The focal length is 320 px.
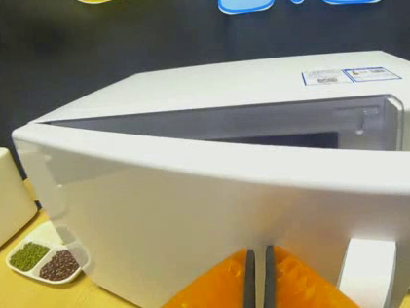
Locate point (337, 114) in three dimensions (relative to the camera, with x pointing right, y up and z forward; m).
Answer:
(0.086, 0.029, 0.194)

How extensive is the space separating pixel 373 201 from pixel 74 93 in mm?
737

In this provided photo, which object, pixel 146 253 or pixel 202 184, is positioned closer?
pixel 202 184

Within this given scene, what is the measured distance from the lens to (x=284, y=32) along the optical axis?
22.51 inches

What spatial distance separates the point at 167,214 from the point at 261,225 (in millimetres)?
55

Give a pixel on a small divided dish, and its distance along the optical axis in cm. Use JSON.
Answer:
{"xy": [48, 258], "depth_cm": 43.4}

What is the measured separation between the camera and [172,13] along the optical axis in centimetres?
60.3

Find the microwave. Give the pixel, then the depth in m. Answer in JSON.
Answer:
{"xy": [314, 113], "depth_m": 0.198}

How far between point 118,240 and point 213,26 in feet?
1.738

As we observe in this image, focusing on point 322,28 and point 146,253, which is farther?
point 322,28

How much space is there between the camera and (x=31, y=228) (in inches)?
21.31

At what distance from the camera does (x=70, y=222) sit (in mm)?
268

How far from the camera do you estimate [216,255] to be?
0.557ft

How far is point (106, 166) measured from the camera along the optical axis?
18.1 cm

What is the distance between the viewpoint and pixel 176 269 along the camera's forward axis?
0.670 ft

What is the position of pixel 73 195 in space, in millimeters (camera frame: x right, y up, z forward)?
(-102, -38, 230)

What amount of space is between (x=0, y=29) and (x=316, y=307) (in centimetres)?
94.2

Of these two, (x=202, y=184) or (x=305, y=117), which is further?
(x=305, y=117)

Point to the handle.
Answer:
[368,277]

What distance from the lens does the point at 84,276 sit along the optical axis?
40.2 centimetres
